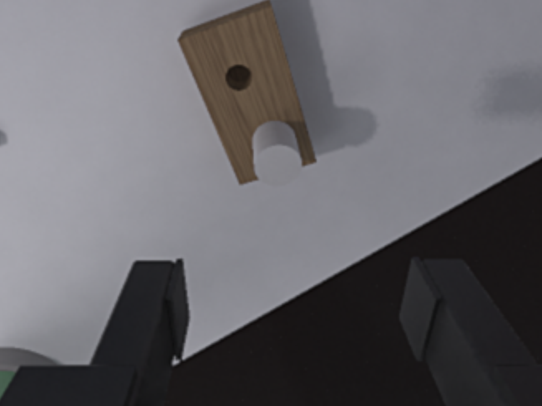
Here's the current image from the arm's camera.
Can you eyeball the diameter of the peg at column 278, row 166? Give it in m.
0.025

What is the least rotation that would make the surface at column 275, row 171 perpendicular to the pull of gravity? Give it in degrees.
0

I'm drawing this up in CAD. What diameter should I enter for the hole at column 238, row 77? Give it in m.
0.015

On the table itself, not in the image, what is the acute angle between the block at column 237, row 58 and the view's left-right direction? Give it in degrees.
73

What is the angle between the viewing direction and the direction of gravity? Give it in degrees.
36

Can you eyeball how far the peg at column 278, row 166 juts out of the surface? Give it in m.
0.030

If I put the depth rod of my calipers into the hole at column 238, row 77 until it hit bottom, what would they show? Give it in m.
0.016

